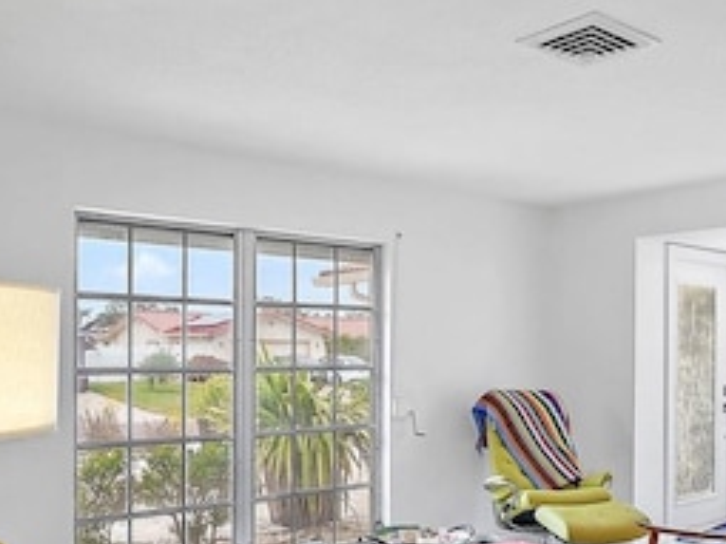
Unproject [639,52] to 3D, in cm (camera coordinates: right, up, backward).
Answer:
(98, 77, -304)

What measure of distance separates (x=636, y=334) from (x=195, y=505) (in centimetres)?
299

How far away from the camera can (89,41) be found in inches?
128

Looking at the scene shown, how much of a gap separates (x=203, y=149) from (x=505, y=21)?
2319mm

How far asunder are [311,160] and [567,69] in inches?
79.9

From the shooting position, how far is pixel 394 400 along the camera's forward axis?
5.35 metres

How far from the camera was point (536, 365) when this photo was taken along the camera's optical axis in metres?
6.21

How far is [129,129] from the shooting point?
14.6 feet

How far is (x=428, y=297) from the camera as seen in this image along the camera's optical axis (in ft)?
18.3

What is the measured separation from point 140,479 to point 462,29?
291 cm

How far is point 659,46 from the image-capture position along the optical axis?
298cm

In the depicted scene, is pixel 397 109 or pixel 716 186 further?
pixel 716 186

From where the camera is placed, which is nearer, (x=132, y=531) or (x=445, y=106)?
(x=445, y=106)

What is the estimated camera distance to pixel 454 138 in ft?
14.3

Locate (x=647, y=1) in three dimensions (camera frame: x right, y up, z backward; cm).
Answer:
(87, 81, -262)

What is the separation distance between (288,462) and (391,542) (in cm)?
138

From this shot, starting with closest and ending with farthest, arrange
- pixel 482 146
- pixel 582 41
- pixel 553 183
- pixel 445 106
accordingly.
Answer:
pixel 582 41 → pixel 445 106 → pixel 482 146 → pixel 553 183

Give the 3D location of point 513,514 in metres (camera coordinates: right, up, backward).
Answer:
(0.88, -1.41, -4.88)

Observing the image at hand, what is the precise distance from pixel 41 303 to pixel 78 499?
3.35 m

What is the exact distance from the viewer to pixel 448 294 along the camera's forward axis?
569cm

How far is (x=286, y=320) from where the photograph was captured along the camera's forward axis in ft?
16.9

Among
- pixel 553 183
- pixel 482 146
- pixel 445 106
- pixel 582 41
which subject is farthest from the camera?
pixel 553 183

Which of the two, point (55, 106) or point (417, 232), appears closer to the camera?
point (55, 106)
